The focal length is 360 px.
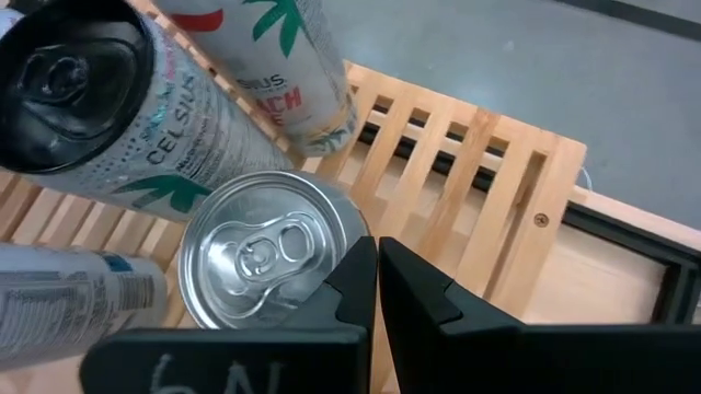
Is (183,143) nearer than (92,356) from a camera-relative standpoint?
No

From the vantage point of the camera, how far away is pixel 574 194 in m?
0.361

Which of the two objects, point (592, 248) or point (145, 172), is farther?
point (592, 248)

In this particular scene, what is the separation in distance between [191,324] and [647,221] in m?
0.417

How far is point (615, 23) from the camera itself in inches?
50.60

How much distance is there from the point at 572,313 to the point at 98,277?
0.386 m

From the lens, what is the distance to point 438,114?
23.8cm

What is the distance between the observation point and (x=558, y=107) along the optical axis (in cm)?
123.8

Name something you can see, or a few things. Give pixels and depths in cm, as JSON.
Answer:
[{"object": "black-topped can", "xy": [66, 77], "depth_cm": 9.3}, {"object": "silver-topped can", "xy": [257, 252], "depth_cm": 10.6}]

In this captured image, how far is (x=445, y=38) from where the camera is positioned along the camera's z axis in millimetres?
1367

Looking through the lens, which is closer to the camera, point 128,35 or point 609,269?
point 128,35

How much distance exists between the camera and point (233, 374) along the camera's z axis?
3.7 cm

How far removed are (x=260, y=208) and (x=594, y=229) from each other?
14.08 inches

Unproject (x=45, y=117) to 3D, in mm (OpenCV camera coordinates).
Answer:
(-79, -20, 92)

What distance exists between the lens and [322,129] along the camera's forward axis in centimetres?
20.0

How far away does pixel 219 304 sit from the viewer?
4.08 inches

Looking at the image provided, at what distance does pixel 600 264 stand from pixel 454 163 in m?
0.231

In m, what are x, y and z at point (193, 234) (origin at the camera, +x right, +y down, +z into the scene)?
(-0.048, 0.013, 0.109)
